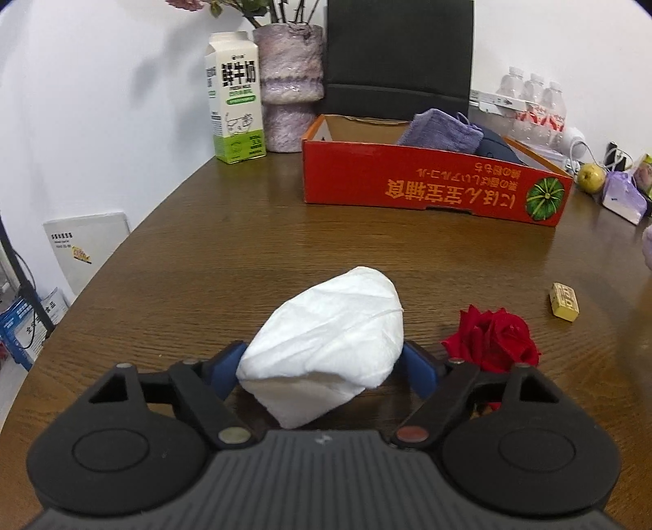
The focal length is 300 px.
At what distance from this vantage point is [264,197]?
0.348m

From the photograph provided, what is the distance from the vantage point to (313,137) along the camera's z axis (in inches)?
12.94

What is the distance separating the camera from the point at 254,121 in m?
0.455

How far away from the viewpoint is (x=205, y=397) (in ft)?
0.243

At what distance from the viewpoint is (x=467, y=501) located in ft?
0.124

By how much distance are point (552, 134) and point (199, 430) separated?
0.792 m

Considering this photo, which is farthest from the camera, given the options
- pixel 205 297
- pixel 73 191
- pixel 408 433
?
pixel 73 191

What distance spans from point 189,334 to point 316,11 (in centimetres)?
61.8

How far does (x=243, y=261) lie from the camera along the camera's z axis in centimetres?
24.3

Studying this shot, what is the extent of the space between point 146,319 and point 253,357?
115 millimetres

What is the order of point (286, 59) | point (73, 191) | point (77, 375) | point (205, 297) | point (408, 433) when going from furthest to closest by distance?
point (73, 191), point (286, 59), point (205, 297), point (77, 375), point (408, 433)

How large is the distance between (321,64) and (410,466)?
55.8 cm

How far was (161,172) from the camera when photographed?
2.124ft

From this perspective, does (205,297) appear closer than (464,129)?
Yes

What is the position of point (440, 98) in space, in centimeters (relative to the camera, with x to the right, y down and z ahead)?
(20.1, -30.3, 43.9)

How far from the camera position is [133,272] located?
0.232 m

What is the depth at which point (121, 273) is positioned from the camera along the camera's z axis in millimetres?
229

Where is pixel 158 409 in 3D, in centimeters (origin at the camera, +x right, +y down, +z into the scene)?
(-8.8, 7.3, 13.2)

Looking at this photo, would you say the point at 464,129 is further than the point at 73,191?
No

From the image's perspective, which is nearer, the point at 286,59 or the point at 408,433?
the point at 408,433

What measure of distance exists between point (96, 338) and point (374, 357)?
0.189m

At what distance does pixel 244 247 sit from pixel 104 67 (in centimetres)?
70.3

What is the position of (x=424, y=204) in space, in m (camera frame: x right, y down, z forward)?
(0.108, -0.073, 0.314)
